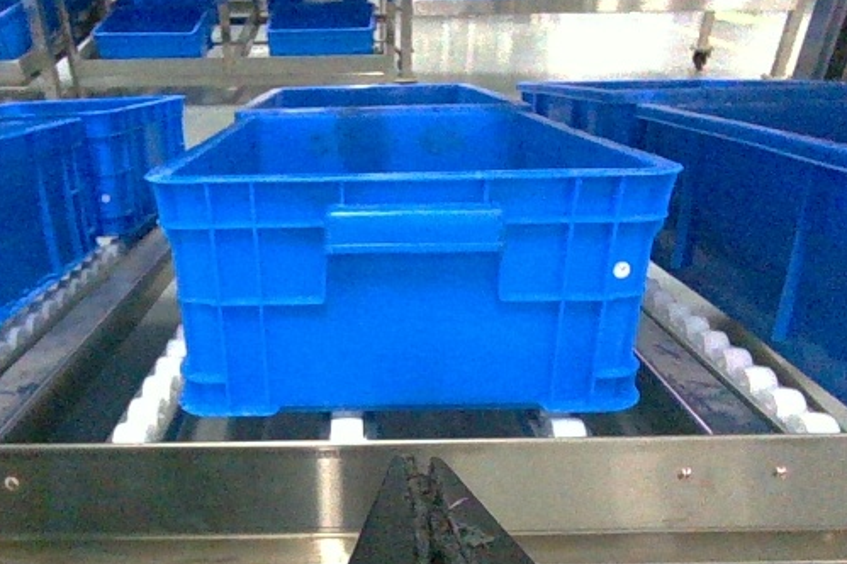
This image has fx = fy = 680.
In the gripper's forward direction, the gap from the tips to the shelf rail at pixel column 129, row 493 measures 24.8 cm.
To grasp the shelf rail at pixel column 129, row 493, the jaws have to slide left.
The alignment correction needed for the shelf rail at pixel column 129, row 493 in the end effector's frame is 14.8 cm left and 22.7 cm down.
